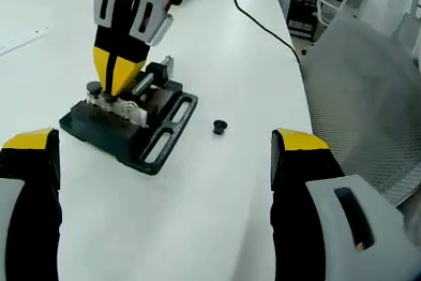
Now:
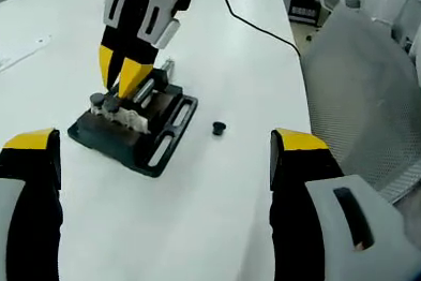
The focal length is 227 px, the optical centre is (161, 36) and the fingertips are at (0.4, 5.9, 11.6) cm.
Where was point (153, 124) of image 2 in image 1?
[151, 120]
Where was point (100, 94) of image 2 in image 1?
[97, 83]
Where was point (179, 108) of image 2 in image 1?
[178, 105]
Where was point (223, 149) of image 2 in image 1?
[223, 147]
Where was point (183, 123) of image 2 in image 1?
[183, 121]
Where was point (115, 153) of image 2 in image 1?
[110, 147]
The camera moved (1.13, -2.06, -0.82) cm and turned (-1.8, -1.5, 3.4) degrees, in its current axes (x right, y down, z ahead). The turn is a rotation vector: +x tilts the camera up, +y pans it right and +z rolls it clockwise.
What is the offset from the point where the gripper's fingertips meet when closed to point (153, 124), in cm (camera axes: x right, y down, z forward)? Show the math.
Match in image 1: (151, 120)
Lens distortion: too large to triangulate
Depth by eye ≈ 25.9 cm
Right of the camera ≈ -0.9 cm
Down from the camera ≈ 10.6 cm
Offset = (right, down, depth) - fingertips = (-0.9, 10.6, 25.9) - (0.4, 5.9, 11.6) = (-1.3, 4.7, 14.3) cm
Would the fingertips close on that exact spot? no
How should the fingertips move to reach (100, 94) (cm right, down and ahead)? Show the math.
Match in image 1: (97, 83)
Lens distortion: too large to triangulate
Depth by eye ≈ 25.7 cm
Right of the camera ≈ -7.3 cm
Down from the camera ≈ 6.9 cm
Offset = (right, down, depth) - fingertips = (-7.3, 6.9, 25.7) - (0.4, 5.9, 11.6) = (-7.7, 1.0, 14.1) cm
Would the fingertips close on that exact spot? no
